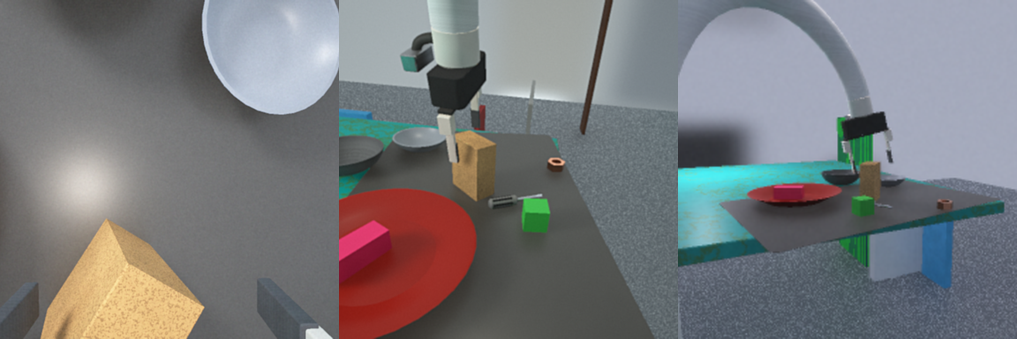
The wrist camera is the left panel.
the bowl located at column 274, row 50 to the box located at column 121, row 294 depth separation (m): 0.128
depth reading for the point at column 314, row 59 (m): 0.232
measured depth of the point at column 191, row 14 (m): 0.215
